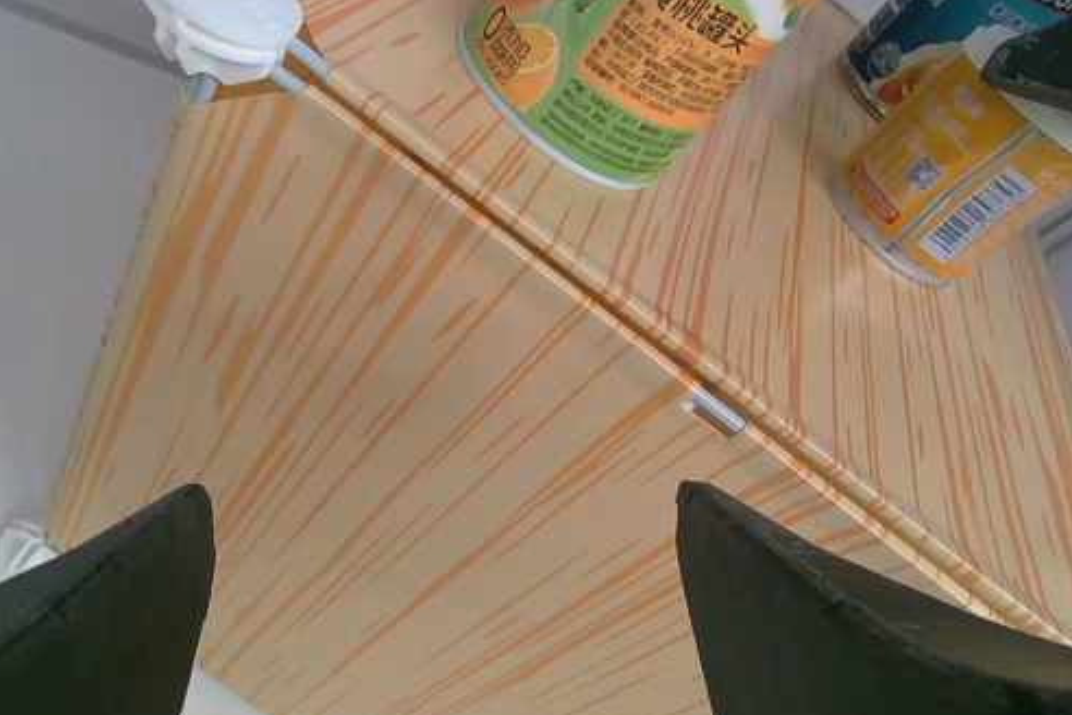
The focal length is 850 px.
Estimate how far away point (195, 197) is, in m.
0.227
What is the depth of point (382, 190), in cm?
20.4
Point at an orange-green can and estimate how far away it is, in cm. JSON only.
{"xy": [968, 160], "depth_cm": 29.2}
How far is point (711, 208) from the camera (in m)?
0.269
